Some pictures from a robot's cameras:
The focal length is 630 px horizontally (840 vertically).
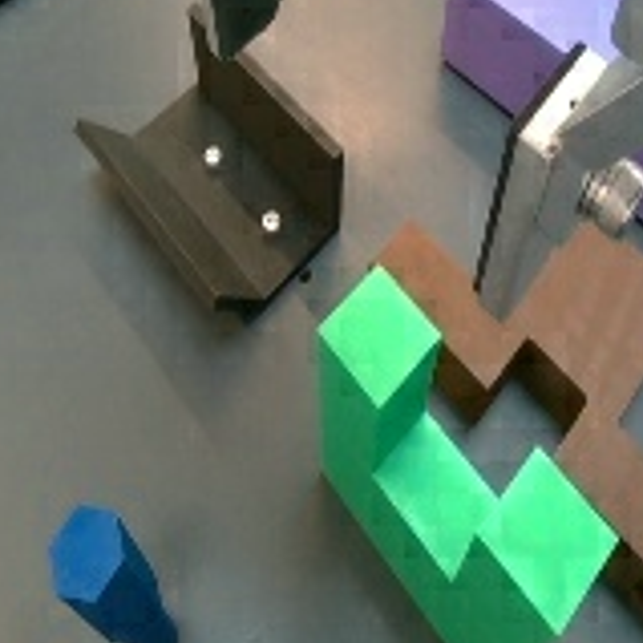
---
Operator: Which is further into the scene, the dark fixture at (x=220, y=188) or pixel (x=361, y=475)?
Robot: The dark fixture at (x=220, y=188)
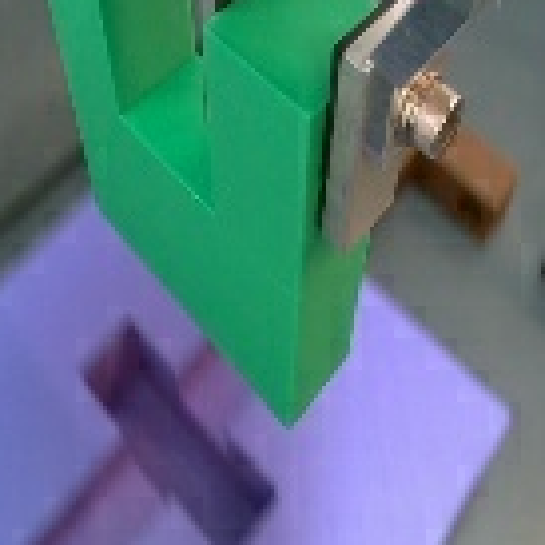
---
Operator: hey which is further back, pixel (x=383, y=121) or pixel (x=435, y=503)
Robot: Pixel (x=435, y=503)
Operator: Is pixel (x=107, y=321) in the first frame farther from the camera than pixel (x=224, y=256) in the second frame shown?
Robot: Yes
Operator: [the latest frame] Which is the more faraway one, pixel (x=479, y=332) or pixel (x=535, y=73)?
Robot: Pixel (x=535, y=73)
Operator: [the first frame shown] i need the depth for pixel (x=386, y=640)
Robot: 10.7 inches
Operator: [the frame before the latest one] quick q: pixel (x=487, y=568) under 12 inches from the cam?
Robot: Yes
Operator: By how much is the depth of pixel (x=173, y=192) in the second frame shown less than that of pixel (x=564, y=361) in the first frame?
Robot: 3.9 inches
